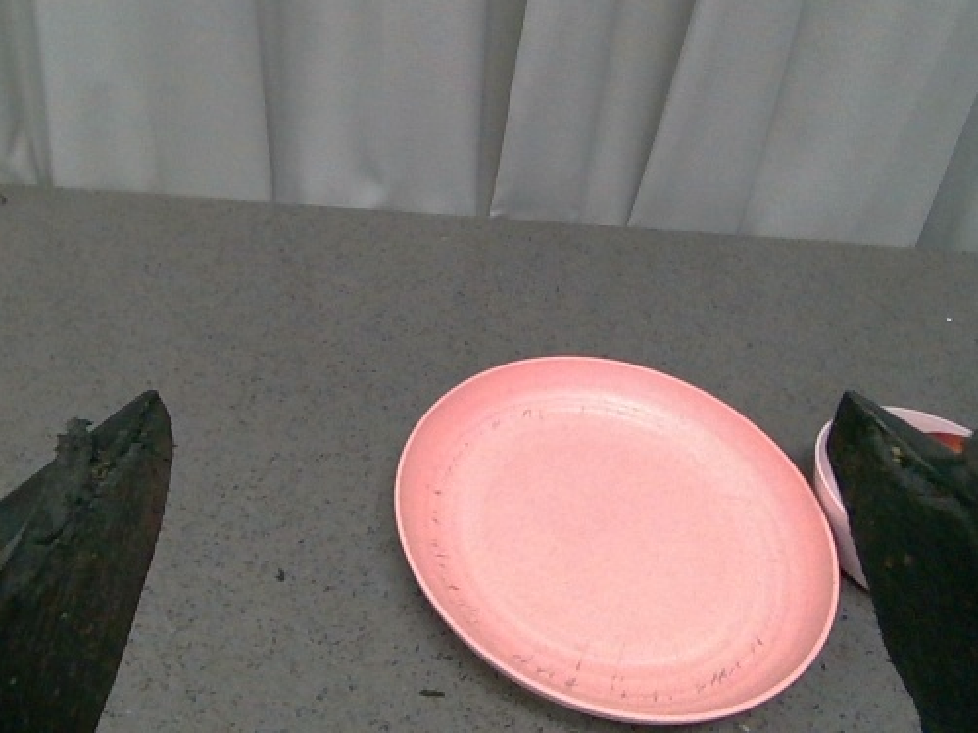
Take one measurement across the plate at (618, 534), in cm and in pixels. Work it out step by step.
True size ≈ 22.1 cm
Opposite edges: (410, 438), (822, 644)
Apparent size = √((822 - 410)² + (644 - 438)²) = 461 px
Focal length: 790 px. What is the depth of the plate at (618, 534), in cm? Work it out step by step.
Depth = focal length · true size / apparent size = 790 · 22.1 / 461 = 37.9 cm
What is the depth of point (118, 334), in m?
0.56
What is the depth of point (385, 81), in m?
0.65
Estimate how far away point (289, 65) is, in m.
0.66
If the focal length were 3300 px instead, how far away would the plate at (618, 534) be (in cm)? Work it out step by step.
Depth = focal length · true size / apparent size = 3300 · 22.1 / 461 = 158.2 cm
